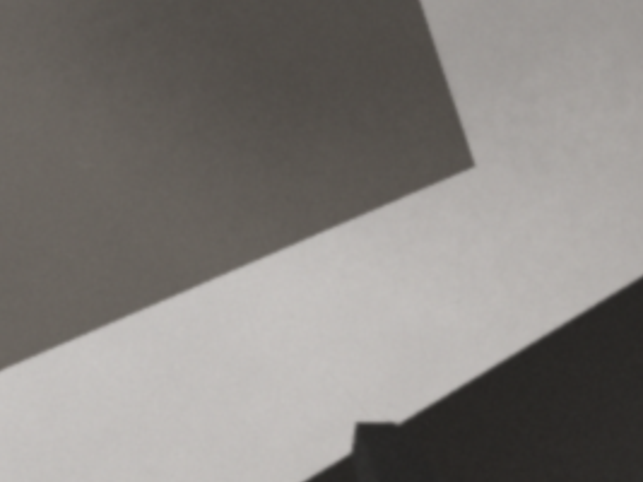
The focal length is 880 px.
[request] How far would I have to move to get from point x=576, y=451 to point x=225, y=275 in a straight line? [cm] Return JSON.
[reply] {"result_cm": 162.9}
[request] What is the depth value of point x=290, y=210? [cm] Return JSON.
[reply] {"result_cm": 32.9}
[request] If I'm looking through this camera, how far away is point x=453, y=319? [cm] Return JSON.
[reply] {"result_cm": 37.1}
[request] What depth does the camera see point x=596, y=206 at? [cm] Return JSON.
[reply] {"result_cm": 35.6}
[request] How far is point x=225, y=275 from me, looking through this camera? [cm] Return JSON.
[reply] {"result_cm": 33.9}
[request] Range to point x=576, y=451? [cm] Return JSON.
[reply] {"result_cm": 183.1}
